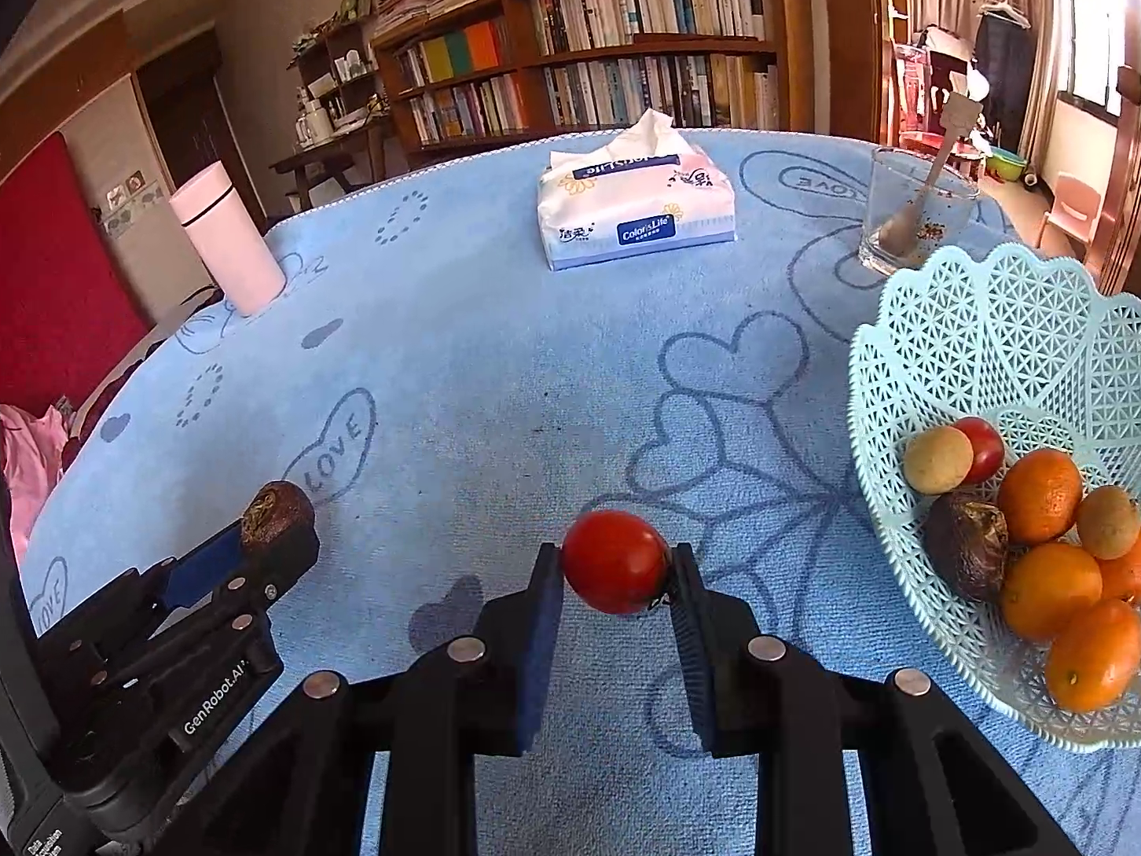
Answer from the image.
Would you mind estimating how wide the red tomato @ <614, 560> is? 2.6 cm
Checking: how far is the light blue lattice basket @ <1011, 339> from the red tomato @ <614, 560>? 22.0 cm
